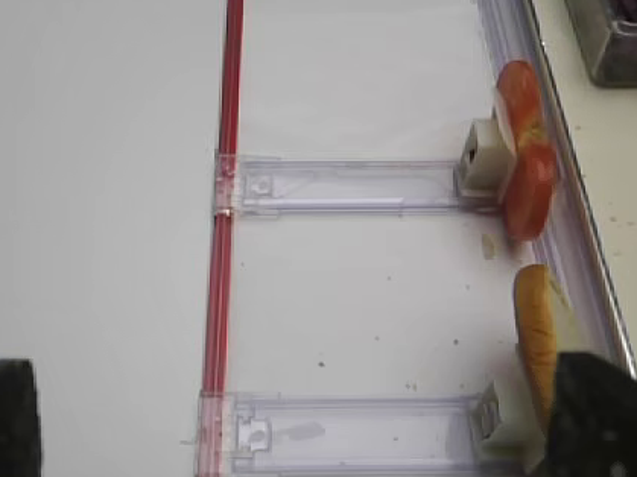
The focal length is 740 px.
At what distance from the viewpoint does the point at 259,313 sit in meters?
0.366

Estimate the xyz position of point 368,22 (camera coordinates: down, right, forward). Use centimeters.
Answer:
(-13.9, 3.2, 48.1)

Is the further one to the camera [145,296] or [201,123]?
[201,123]

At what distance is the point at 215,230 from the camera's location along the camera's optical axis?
392 mm

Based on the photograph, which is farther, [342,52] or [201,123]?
[342,52]

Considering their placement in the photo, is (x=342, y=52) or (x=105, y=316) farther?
(x=342, y=52)

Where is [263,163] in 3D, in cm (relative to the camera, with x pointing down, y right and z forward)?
(-4.2, -3.1, 41.7)

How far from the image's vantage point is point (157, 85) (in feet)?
1.468

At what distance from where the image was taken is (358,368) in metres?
0.352

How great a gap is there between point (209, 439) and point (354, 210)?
14.3 cm

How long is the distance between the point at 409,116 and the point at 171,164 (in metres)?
0.142

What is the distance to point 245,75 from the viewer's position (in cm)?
45.4

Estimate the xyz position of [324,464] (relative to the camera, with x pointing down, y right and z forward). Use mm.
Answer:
(99, 3, 327)

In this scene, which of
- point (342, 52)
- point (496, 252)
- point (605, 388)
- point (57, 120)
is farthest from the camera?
point (342, 52)

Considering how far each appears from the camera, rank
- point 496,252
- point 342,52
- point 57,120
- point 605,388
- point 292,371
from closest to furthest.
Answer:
point 605,388
point 292,371
point 496,252
point 57,120
point 342,52

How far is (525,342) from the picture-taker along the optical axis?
0.897ft

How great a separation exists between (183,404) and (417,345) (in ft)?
0.373

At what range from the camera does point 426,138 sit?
1.410 feet

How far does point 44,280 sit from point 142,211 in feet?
0.201

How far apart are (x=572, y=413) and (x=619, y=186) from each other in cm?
34.4

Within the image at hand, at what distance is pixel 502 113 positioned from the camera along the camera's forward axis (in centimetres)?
37.6

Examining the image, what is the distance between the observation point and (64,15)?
47.9 centimetres

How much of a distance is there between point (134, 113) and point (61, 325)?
140 millimetres
